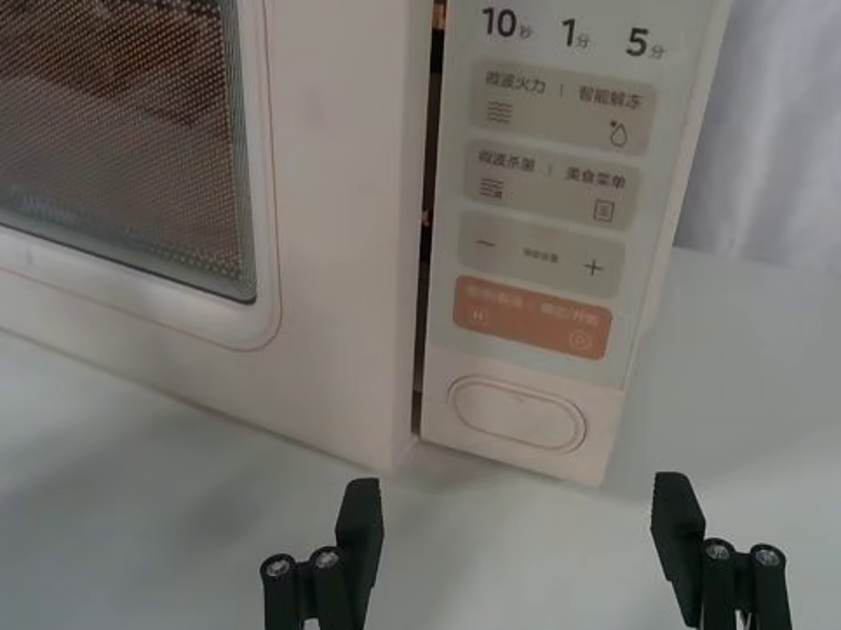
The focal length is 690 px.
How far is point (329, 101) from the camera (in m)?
0.230
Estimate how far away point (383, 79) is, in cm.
22.0
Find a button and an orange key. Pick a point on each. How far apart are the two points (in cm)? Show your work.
Button: at (521, 415), depth ≈ 27.3 cm
Orange key: at (533, 326), depth ≈ 25.3 cm
Difference across the image ≈ 3.7 cm
Depth difference = 27.3 - 25.3 = 2.0 cm
Total distance = √(difference across the image² + depth difference²) = √(3.7² + 2.0²) = 4.2 cm
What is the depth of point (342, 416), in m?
0.296
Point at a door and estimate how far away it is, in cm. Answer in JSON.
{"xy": [331, 108], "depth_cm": 23.1}
